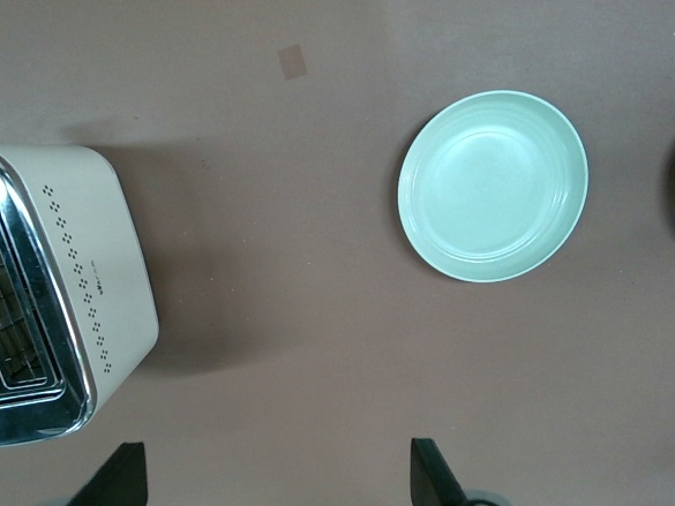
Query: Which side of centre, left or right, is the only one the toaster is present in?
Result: left
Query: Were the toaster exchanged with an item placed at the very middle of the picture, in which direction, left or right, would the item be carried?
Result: left
